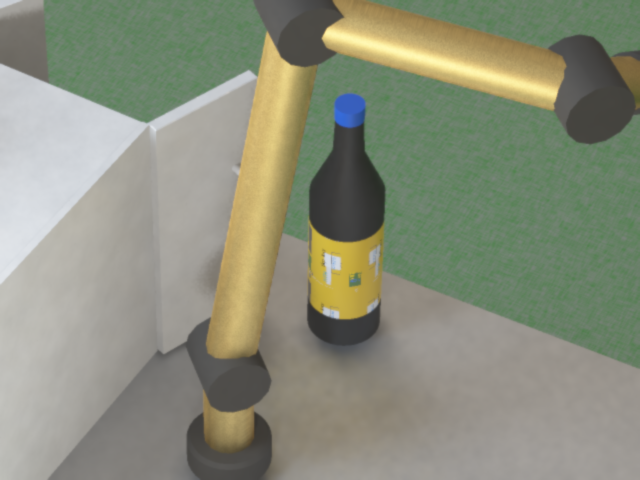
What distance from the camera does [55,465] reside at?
281.8 cm

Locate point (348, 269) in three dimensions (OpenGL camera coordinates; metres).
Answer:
(0.029, -0.030, -2.867)

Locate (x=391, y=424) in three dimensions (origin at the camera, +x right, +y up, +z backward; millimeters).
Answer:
(72, -185, -2870)

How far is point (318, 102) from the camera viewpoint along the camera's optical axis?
4.313 metres

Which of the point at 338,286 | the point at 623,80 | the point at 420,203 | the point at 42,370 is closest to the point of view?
the point at 623,80

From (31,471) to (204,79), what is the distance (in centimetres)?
164.5

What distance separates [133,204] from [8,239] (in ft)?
0.604

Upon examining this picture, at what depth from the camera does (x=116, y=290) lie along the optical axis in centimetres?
279.1

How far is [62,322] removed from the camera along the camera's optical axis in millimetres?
2708

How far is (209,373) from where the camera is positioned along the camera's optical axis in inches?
106.47

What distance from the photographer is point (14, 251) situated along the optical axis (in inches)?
102.08

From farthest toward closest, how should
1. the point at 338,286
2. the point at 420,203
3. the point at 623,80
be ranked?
the point at 420,203 → the point at 338,286 → the point at 623,80

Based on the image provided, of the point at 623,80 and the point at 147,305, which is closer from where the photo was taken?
the point at 623,80

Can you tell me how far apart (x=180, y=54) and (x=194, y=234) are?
5.141 feet

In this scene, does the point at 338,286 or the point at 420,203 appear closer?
the point at 338,286

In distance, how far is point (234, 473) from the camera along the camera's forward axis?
278.8 centimetres

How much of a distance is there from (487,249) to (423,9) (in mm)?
535

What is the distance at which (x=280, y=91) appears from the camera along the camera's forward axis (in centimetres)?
248.5

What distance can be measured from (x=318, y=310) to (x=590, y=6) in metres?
1.672

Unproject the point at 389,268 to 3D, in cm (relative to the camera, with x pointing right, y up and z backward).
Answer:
(9.9, -4.0, -406.5)

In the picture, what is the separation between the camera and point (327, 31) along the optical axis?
7.988 ft

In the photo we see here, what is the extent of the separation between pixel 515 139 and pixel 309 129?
1.008ft
